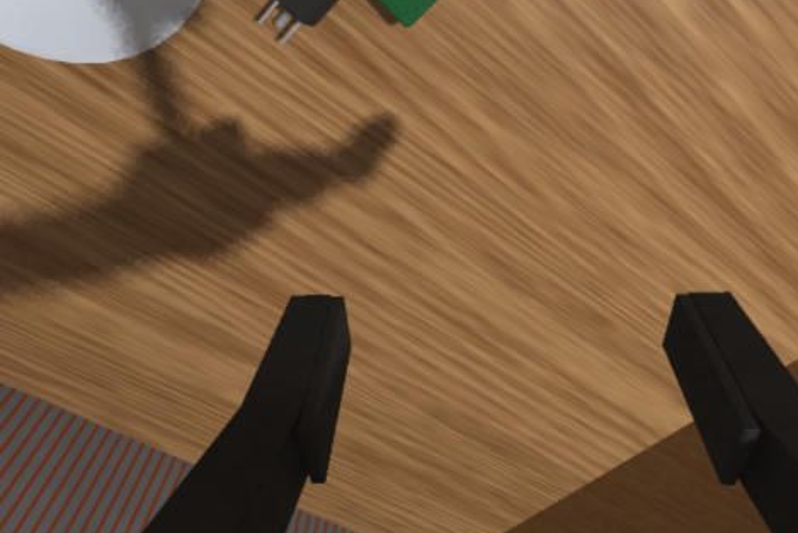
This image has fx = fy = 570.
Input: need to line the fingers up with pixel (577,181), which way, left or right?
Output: Right.
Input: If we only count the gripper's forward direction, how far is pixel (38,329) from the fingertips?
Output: 20.6 cm.
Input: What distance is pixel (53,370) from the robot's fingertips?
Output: 44.7 cm.
